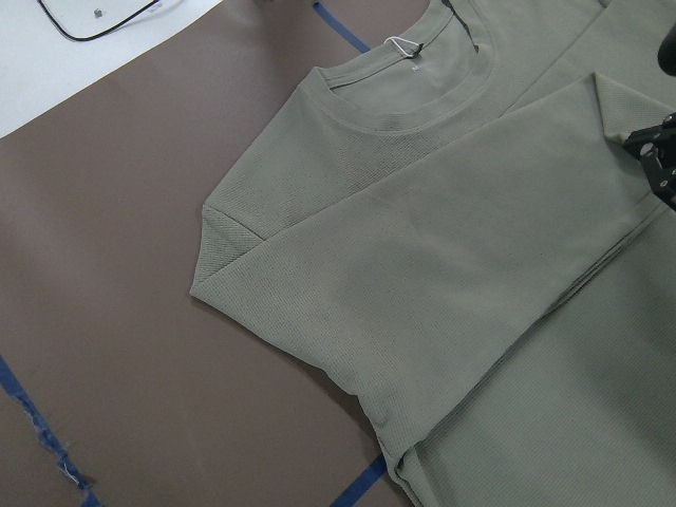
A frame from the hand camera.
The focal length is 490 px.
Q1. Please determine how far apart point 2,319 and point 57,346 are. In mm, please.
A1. around 48 mm

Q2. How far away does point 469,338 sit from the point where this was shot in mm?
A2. around 357 mm

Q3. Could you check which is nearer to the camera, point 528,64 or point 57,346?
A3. point 57,346

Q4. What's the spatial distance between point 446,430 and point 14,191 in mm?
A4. around 381 mm

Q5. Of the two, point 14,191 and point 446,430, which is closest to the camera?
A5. point 446,430

